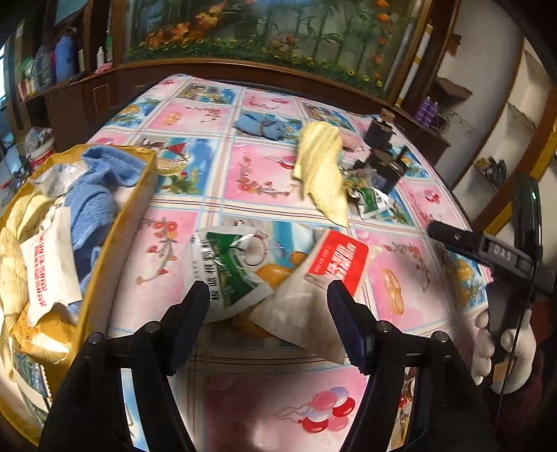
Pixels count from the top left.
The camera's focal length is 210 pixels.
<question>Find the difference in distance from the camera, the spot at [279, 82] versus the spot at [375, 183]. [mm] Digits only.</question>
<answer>758</answer>
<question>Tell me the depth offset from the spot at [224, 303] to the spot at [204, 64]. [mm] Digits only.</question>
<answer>758</answer>
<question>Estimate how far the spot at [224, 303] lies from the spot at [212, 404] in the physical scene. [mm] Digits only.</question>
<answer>76</answer>
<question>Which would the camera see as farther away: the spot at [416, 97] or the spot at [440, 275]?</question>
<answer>spot at [416, 97]</answer>
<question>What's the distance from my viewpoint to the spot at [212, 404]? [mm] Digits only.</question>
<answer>105</answer>
